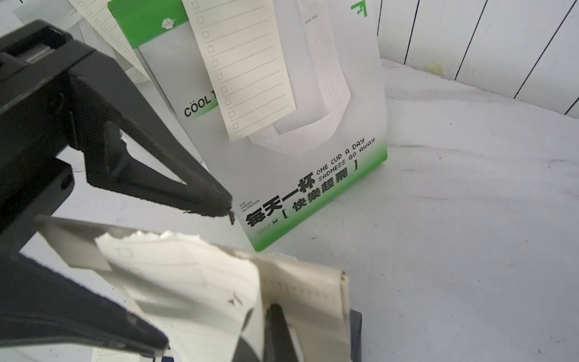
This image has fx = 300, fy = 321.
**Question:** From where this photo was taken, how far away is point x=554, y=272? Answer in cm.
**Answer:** Around 32.6 centimeters.

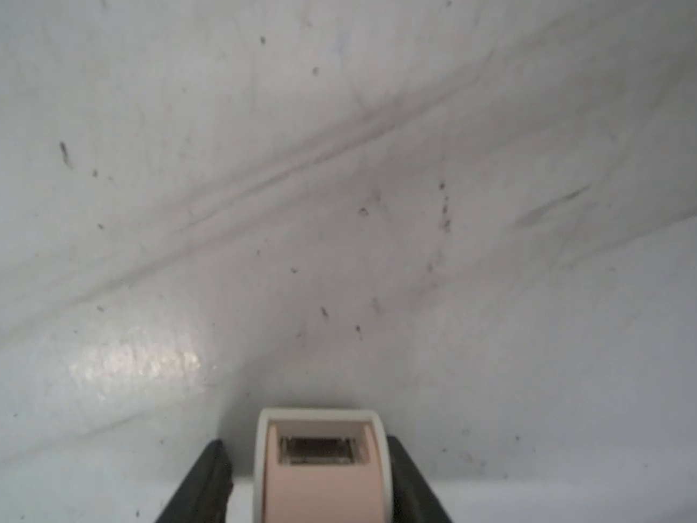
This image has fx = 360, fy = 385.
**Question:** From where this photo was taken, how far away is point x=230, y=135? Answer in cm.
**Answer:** Around 7.4 centimeters.

